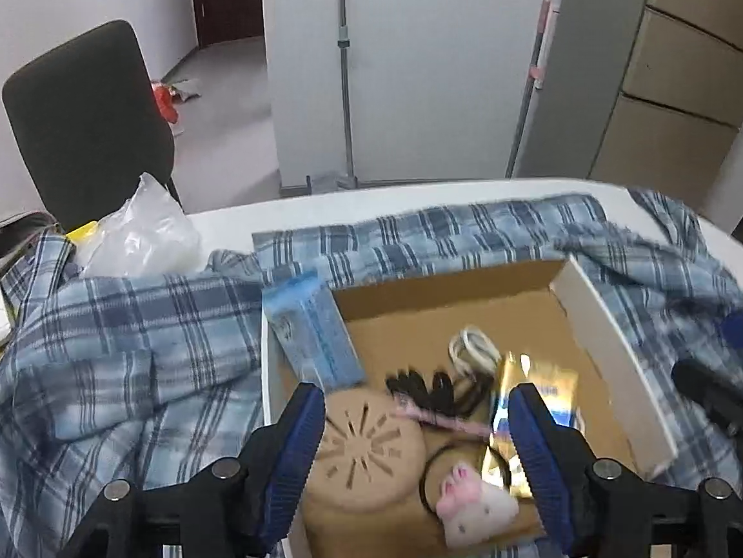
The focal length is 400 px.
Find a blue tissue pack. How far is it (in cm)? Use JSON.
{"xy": [300, 308], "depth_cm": 22.8}
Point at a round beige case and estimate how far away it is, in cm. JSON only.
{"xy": [371, 454], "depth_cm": 22.0}
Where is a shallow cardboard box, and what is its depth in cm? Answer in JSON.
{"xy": [536, 308], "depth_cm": 31.7}
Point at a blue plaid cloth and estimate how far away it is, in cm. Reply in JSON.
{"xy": [117, 378], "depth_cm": 20.0}
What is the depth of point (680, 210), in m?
0.42
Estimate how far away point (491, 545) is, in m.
0.17
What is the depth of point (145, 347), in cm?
21.6
